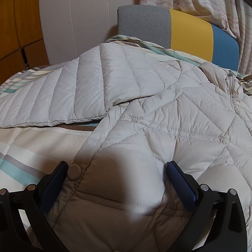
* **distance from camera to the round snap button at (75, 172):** 4 inches.
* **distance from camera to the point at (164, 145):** 4 inches.
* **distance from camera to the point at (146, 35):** 26 inches.
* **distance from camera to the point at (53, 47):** 39 inches.
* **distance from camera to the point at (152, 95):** 6 inches.
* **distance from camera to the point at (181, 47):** 26 inches.
